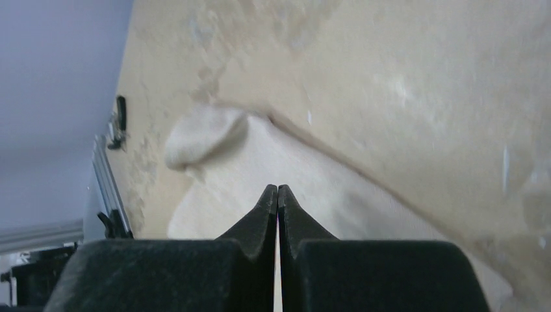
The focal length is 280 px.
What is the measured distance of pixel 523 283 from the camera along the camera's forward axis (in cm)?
11.7

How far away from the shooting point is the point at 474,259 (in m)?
0.13

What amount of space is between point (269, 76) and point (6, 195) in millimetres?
710

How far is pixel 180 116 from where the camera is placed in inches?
13.34

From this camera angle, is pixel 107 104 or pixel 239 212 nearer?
pixel 239 212

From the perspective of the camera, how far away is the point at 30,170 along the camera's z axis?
1.948ft

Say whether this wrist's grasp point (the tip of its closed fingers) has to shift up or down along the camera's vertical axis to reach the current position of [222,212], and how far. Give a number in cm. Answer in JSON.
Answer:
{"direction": "down", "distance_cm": 3.6}

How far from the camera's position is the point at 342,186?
179 millimetres

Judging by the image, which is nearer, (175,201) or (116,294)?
(116,294)

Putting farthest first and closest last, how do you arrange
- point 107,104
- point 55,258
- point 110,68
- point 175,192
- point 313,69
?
1. point 107,104
2. point 110,68
3. point 55,258
4. point 175,192
5. point 313,69

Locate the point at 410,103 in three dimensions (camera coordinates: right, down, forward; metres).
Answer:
(0.069, -0.030, 0.148)

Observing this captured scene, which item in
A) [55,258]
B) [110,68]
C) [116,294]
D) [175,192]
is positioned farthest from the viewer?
[110,68]

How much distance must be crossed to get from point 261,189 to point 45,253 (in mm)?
390

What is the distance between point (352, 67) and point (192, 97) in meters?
0.20

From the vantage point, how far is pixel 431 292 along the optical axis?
31 millimetres

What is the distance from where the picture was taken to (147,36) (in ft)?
1.35

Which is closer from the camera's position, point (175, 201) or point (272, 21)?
point (272, 21)

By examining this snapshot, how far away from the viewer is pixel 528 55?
0.12m

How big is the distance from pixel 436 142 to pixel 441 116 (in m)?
0.01

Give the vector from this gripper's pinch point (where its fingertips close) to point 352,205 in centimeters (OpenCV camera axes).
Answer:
(4.6, 1.2, 2.5)

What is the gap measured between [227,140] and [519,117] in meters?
0.20

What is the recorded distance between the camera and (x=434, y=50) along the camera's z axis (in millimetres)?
140

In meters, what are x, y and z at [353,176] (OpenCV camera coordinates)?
(0.045, 0.010, 0.174)

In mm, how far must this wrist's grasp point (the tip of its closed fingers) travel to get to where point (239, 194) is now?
114

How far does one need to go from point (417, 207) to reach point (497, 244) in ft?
0.12

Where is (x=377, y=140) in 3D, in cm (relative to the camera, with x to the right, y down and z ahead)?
(5.6, -1.2, 16.3)

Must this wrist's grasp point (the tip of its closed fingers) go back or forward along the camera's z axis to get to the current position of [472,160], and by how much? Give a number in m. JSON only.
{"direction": "back", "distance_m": 0.020}
